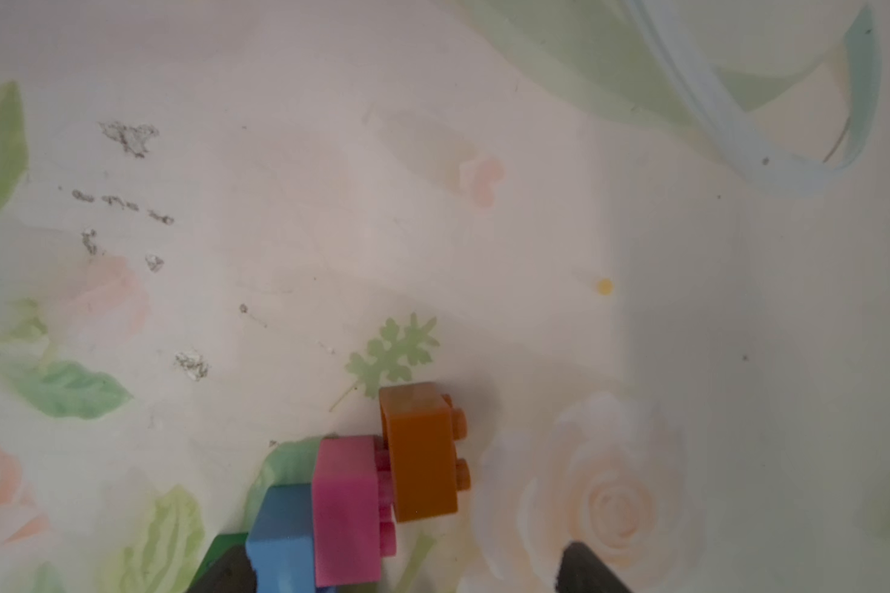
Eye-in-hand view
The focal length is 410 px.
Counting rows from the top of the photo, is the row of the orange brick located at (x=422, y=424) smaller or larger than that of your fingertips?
Smaller
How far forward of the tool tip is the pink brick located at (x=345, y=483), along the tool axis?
2.8 cm
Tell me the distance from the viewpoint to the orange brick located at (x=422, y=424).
12.2 cm
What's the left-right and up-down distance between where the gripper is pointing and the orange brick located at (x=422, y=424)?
Right: 0.4 cm; up: 0.8 cm
